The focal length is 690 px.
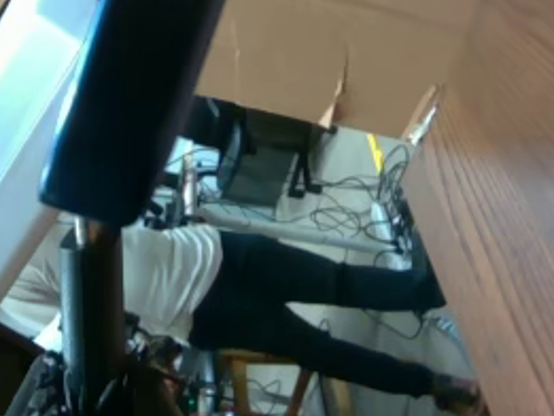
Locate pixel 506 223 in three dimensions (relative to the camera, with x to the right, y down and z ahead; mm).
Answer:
(192, 11, 662)

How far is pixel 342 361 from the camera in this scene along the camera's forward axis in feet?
7.690

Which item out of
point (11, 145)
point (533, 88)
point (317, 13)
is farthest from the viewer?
point (317, 13)

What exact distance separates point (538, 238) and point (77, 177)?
0.594 metres

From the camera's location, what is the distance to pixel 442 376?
8.289 feet

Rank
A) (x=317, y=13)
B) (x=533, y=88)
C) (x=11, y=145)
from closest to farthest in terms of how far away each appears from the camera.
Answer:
(x=11, y=145) < (x=533, y=88) < (x=317, y=13)

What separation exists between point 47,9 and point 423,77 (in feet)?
2.079

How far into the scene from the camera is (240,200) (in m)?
3.685

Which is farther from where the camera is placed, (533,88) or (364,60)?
(364,60)

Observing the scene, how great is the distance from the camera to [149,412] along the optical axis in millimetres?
75

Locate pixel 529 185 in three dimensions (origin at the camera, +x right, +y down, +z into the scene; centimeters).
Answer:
(20.4, -2.1, 63.7)

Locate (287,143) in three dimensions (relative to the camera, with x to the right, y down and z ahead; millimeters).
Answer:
(40, -330, 3571)

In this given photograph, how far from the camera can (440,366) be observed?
273.7cm

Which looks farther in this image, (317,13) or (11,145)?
(317,13)

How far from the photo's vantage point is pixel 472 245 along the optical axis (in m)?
0.708

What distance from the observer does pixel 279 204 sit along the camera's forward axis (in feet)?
12.294

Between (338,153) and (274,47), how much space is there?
293.6cm

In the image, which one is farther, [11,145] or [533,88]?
[533,88]

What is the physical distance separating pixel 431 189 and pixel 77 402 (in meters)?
0.749

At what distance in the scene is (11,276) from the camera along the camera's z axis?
0.259 metres

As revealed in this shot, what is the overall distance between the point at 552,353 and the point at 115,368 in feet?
1.787

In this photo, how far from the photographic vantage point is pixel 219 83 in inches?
30.62

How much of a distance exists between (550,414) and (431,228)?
0.837 ft
